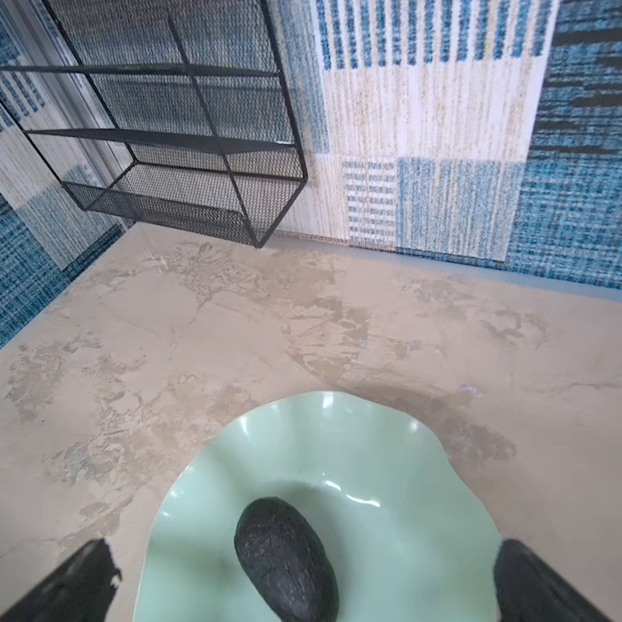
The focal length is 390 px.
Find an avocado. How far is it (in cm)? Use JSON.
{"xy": [281, 552], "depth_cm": 25.6}
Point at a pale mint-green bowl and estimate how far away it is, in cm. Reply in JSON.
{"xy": [327, 451], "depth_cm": 31.3}
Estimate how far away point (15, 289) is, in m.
0.608
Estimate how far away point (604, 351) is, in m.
0.354
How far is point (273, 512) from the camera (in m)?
0.276
